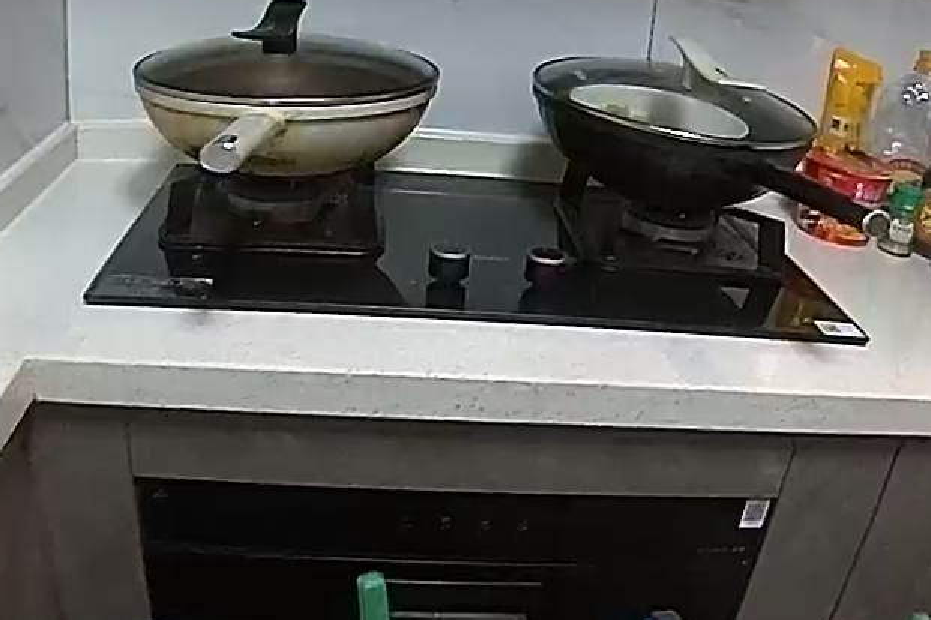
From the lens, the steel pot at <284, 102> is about 81.8cm away.
